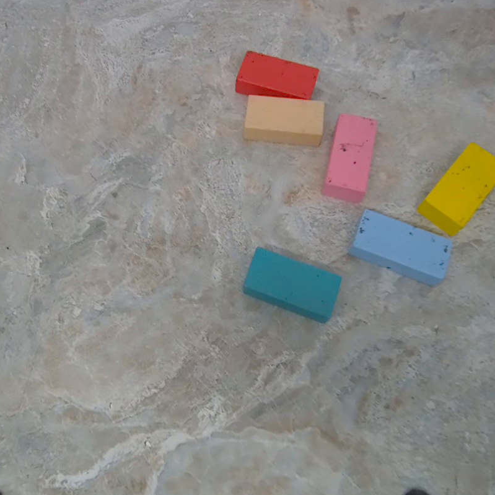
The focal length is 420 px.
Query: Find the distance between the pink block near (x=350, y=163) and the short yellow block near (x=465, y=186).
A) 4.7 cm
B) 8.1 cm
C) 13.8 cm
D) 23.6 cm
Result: B
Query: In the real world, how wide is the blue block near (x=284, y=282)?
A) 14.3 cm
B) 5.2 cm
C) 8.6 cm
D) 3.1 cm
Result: D
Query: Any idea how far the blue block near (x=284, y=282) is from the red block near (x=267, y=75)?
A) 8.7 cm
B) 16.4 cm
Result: B
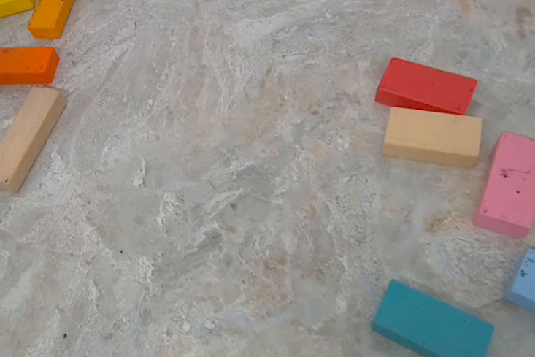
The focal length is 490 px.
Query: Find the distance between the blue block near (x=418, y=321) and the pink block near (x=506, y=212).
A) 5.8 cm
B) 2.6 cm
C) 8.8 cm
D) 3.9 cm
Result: C
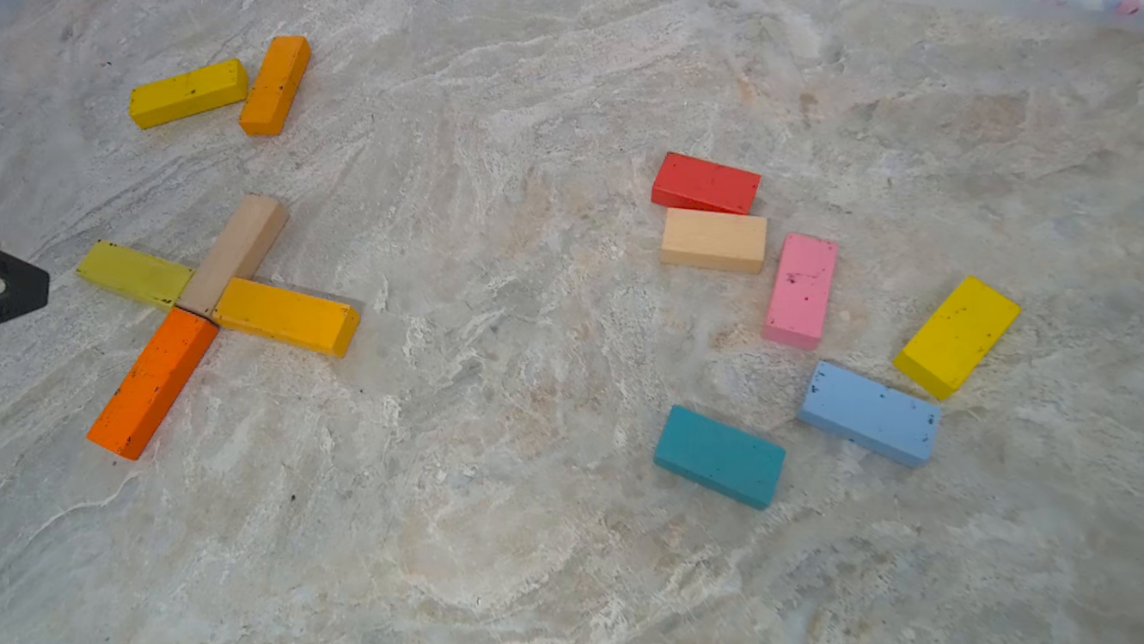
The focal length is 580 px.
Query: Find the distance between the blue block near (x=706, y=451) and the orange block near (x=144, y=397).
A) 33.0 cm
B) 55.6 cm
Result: A
